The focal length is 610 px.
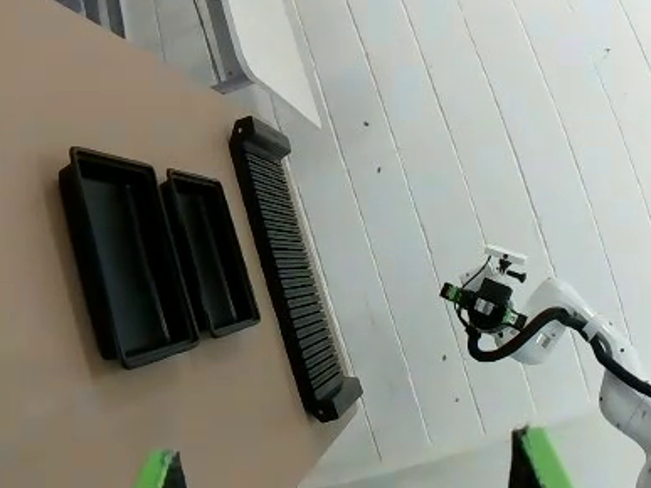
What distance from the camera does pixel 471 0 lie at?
2.080m

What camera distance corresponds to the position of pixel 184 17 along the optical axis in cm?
239.2

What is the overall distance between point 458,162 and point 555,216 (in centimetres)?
38.8

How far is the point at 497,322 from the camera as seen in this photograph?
1.011 m

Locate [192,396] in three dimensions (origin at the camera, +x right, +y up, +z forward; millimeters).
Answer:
(-137, -154, 600)

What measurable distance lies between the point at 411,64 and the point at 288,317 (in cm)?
150.7

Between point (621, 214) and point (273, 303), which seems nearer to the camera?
point (273, 303)

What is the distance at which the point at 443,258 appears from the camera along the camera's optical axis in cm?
207.8

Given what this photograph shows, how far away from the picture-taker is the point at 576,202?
195.0 cm

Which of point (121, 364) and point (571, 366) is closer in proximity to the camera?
point (121, 364)

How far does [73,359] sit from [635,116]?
199.4 centimetres

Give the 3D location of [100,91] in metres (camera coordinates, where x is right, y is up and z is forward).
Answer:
(-0.238, 0.160, 0.600)

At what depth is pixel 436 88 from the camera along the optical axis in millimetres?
2114

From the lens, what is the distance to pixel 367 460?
2.104 meters

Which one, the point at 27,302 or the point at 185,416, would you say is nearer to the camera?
the point at 27,302

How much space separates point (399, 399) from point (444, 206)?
69.7cm

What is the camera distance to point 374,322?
6.970ft

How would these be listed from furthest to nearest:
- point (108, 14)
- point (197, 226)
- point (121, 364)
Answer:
point (108, 14) → point (197, 226) → point (121, 364)

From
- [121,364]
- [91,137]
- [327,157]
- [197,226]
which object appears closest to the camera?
[121,364]

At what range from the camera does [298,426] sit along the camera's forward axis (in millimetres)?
835

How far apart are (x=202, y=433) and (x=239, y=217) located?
0.366m

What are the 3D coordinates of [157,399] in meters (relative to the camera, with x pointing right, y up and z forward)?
(-0.156, -0.142, 0.536)

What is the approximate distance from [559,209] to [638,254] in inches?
12.51
